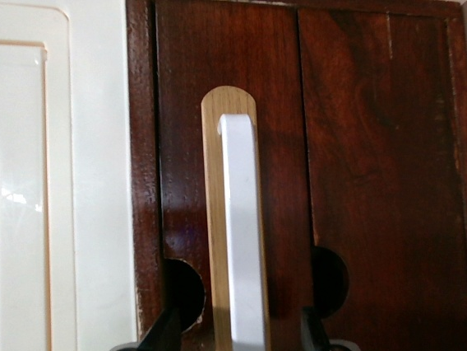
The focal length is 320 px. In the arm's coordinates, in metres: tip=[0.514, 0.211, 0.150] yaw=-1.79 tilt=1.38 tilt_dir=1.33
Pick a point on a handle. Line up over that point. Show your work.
Handle: pixel (243, 247)
Going straight down, the gripper lands at: (310, 297)
Error right in the picture ≈ 0.020 m (as if seen from straight overhead; perspective puts the point's pixel left of the landing spot)
Error up in the picture ≈ 0.035 m
Picture right, in the arm's axes = (cos(yaw), sin(yaw)) = (cos(-1.79), sin(-1.79)) = (-0.217, -0.976)
Picture up, in the arm's axes = (-sin(yaw), cos(yaw)) = (0.976, -0.217)
Move = error right × picture right + error up × picture up = 0.020 × (-0.217, -0.976) + 0.035 × (0.976, -0.217) = (0.030, -0.027) m
Goal = tip + move = (0.514, 0.211) + (0.030, -0.027) = (0.544, 0.184) m
Length of the move = √(0.030² + (-0.027)²) = 0.040 m
Already lined up (within 0.02 m)? 0.040 ≥ 0.02, so no
